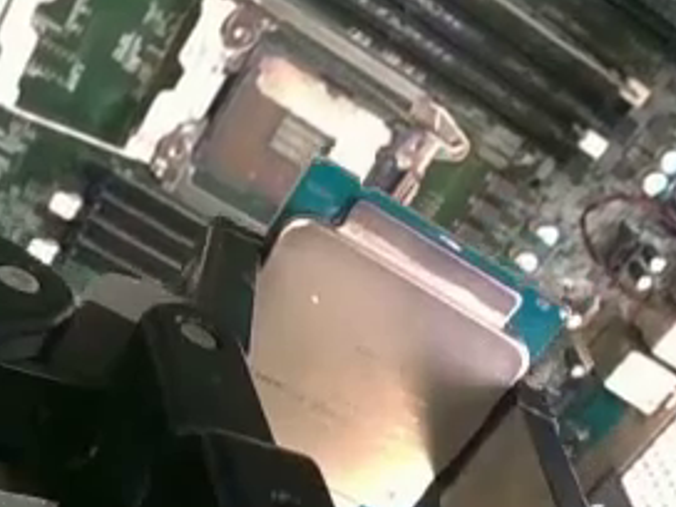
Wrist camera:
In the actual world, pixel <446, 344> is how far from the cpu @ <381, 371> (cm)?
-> 1.0 centimeters.
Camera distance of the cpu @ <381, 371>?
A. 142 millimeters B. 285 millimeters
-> A
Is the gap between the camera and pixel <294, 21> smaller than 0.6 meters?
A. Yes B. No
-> A
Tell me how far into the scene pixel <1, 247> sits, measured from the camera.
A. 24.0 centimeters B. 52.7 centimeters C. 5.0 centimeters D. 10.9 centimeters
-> D
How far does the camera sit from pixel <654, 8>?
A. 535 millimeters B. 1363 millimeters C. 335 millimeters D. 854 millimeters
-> C
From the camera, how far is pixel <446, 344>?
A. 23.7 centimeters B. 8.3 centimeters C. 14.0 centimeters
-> C
